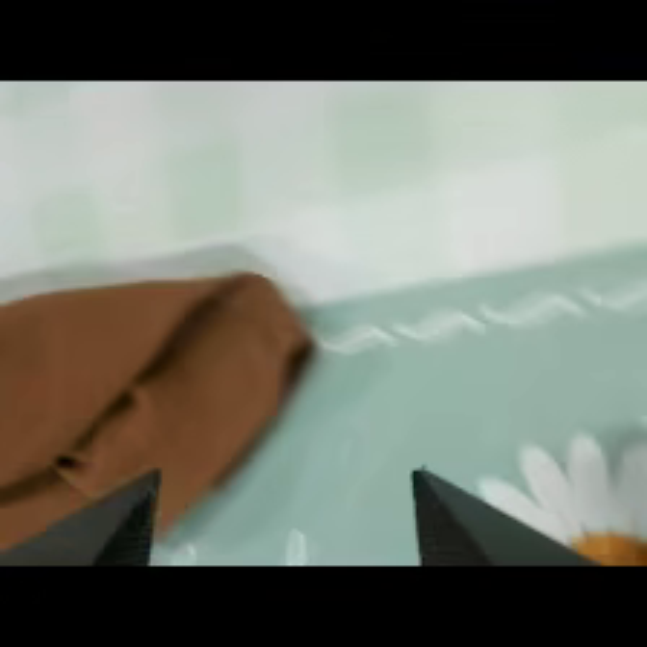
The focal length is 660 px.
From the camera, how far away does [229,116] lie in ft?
0.938

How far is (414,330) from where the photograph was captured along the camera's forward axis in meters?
0.281

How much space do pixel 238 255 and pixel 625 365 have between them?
6.56 inches

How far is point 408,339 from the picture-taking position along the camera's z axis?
0.284m

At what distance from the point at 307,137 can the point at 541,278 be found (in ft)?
0.364

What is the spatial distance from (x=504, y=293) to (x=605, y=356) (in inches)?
1.76

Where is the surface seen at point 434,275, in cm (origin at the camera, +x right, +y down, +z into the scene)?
(6.3, -3.4, 27.3)

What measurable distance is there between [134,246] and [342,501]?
15.9cm

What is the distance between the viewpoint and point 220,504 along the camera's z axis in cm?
34.6

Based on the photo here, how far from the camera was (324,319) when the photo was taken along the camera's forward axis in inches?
11.66

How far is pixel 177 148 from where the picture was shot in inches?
11.78

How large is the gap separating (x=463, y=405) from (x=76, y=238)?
0.204 meters

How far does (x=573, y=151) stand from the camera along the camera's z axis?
24.2 centimetres

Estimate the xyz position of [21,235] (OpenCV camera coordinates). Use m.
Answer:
(-0.135, -0.064, 0.344)

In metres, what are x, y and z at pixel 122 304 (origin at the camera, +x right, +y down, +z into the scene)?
(-0.076, -0.026, 0.318)

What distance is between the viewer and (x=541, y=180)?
24.9 centimetres

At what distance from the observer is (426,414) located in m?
0.289

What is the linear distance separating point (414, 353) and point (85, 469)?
7.28 inches
